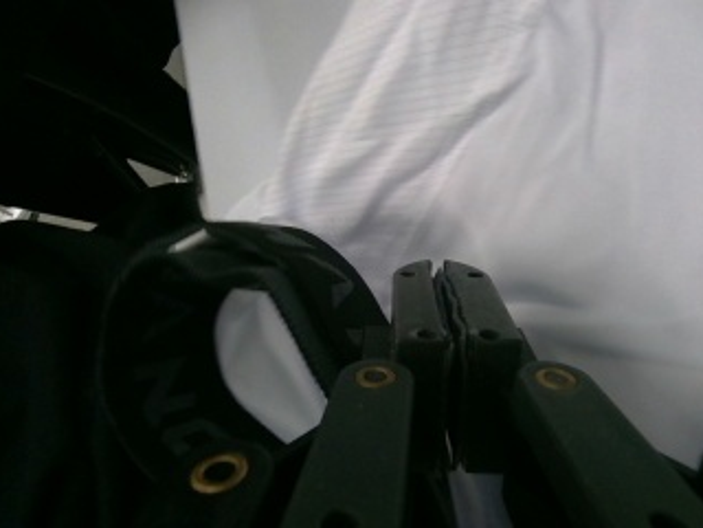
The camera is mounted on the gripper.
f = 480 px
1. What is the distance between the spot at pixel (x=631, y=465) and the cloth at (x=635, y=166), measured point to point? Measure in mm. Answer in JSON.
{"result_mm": 83}
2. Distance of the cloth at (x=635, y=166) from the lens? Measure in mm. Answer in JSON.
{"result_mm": 108}
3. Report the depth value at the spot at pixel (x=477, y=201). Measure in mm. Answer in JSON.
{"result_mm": 134}
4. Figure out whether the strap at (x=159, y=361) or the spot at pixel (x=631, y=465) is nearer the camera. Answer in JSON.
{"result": "spot at pixel (x=631, y=465)"}
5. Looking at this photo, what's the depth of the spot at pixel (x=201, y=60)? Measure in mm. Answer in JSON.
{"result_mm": 256}
